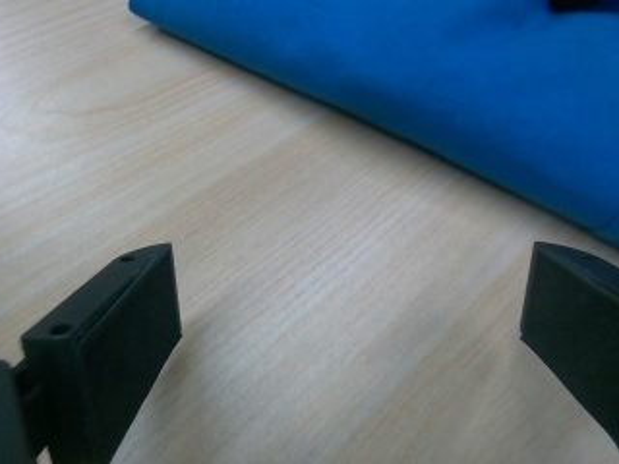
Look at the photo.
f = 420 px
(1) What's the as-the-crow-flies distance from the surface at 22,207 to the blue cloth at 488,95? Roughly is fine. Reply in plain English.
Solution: It's about 15cm.
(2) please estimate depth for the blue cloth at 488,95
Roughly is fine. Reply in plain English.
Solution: About 14cm.
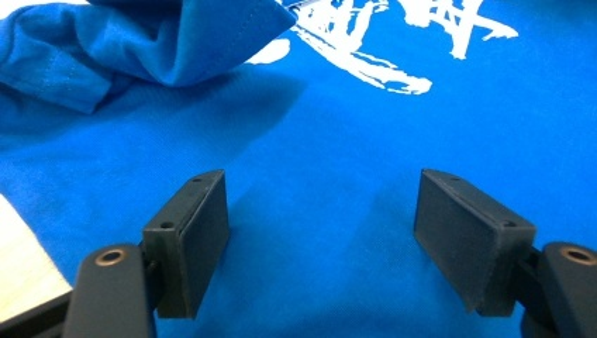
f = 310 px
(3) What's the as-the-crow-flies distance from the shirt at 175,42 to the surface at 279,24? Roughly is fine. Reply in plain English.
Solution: It's about 4cm.
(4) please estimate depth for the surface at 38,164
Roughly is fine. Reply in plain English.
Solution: About 11cm.
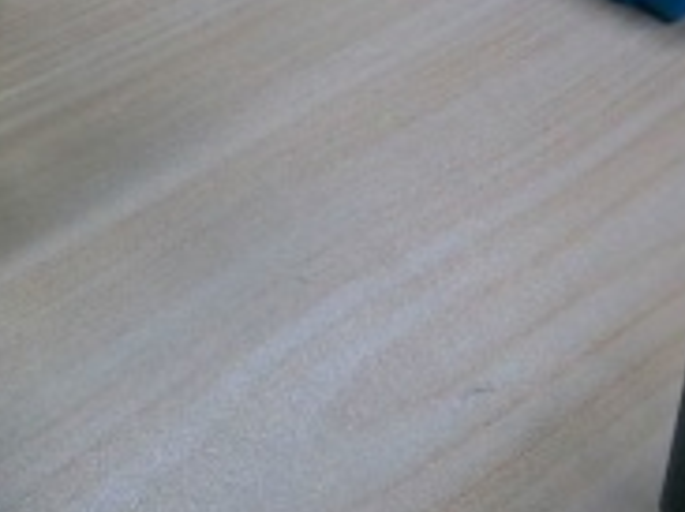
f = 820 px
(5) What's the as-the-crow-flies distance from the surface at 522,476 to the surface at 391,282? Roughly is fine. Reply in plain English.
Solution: It's about 3cm.
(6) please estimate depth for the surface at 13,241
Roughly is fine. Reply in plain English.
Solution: About 11cm.
